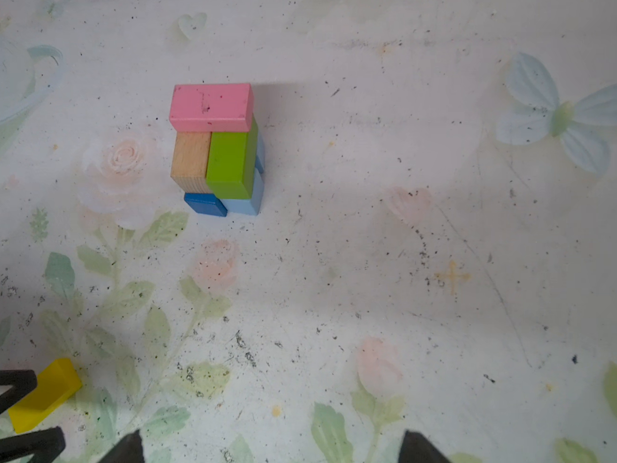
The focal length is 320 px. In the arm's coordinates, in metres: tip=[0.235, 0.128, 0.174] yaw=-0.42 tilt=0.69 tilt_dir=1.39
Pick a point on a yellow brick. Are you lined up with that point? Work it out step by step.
Yellow brick: pixel (44, 394)
Where the gripper would land if lowered vertically: (308, 381)
Offset right in the image: about -0.229 m
Offset up in the image: about -0.012 m
Image right, in the arm's axes = (cos(yaw), sin(yaw)) = (cos(-0.42), sin(-0.42)) = (0.913, -0.408)
Image up, in the arm's axes = (-sin(yaw), cos(yaw)) = (0.408, 0.913)
Move = offset right * image right + offset up * image up = -0.229 * (0.913, -0.408) + (-0.012) * (0.408, 0.913) = (-0.214, 0.082) m
Goal = tip + move = (0.235, 0.128) + (-0.214, 0.082) = (0.021, 0.210) m
Length of the move = sqrt((-0.214)^2 + 0.082^2) = 0.229 m
Lined up (within 0.02 m)? 0.229 >= 0.02, so no
